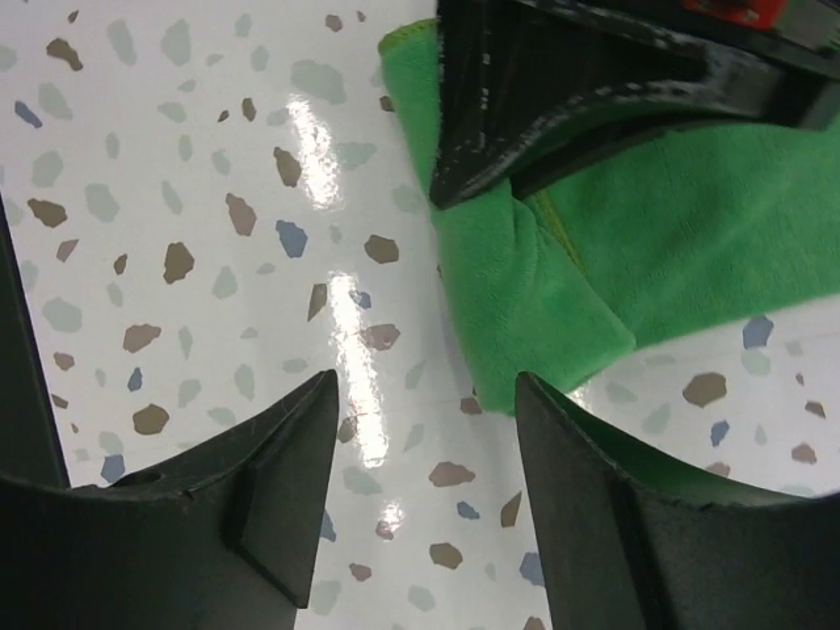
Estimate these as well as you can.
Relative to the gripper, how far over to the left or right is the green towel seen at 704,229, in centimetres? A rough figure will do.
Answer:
12 centimetres right
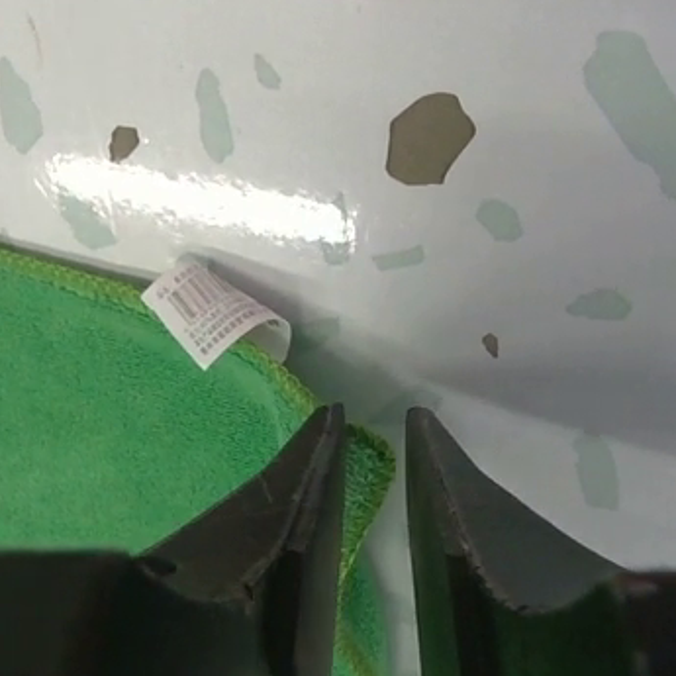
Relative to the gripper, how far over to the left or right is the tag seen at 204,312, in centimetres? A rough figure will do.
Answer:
4 centimetres left
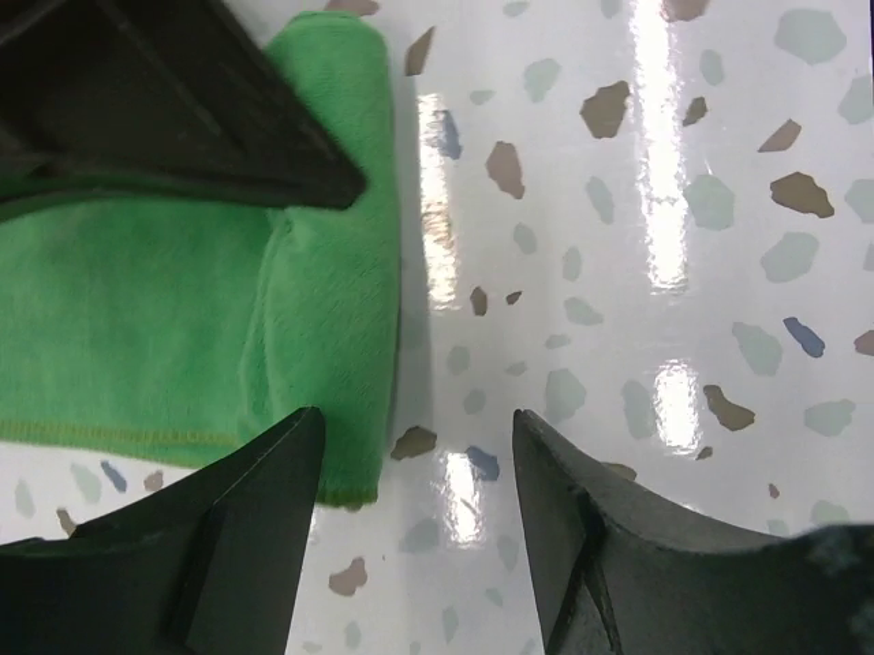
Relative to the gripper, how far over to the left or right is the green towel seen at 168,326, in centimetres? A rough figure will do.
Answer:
10 centimetres left
